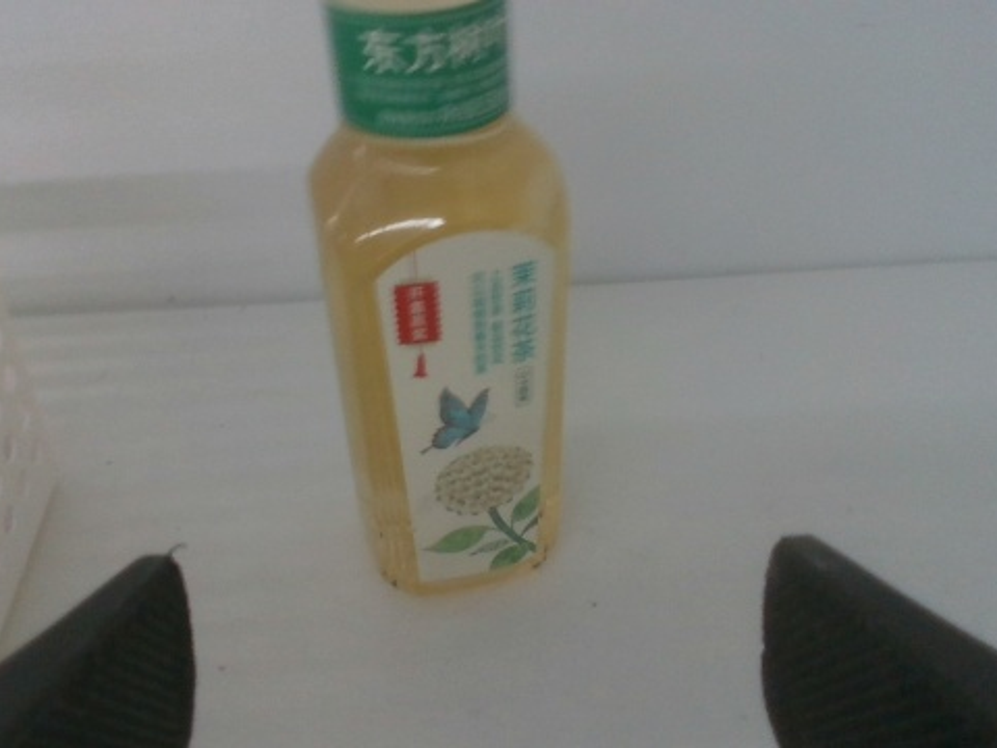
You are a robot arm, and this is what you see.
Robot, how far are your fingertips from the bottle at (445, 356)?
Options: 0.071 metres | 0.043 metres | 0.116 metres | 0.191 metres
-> 0.116 metres
